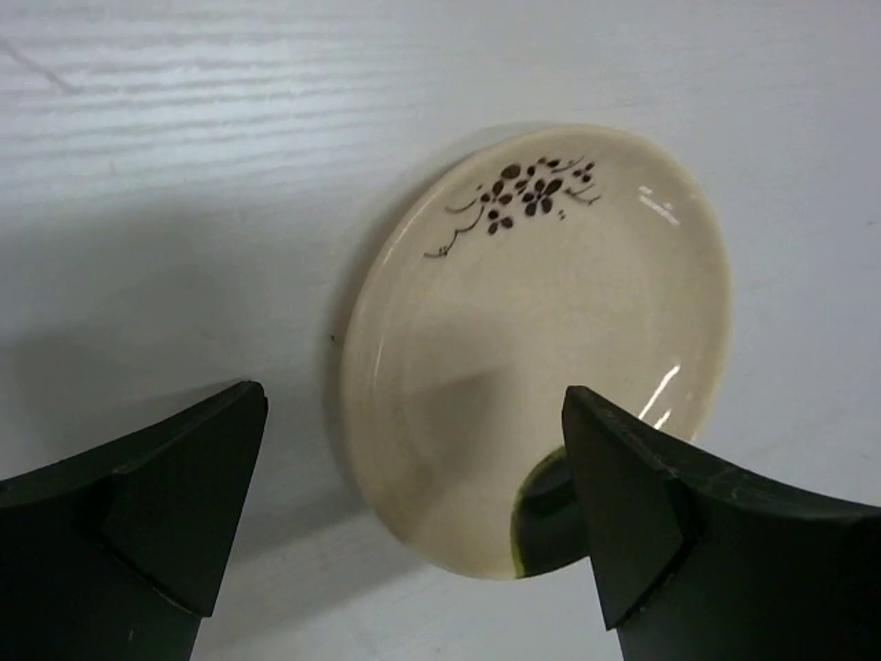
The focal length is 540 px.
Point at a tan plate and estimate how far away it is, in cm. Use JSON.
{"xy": [560, 262], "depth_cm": 18.6}
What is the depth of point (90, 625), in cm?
7.7
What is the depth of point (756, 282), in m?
0.232
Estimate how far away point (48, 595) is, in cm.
6.8
